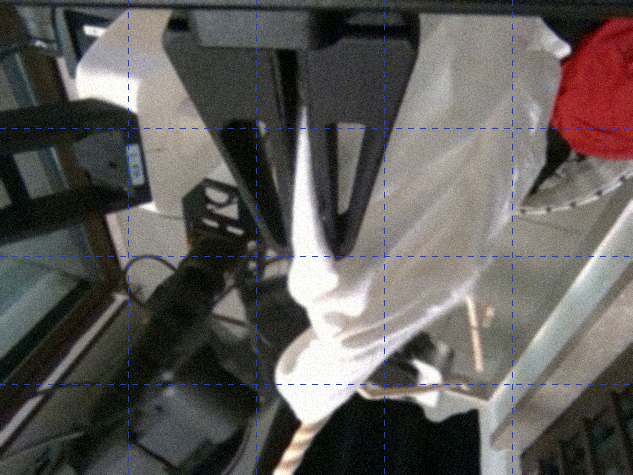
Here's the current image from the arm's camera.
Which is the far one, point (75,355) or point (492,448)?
point (75,355)
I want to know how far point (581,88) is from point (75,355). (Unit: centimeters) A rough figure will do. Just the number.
167
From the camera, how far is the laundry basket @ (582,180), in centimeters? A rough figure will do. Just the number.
69
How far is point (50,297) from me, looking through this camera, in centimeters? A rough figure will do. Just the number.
158
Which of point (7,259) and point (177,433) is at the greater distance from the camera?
point (7,259)
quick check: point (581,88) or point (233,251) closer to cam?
point (581,88)
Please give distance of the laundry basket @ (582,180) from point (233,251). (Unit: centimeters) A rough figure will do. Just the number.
61
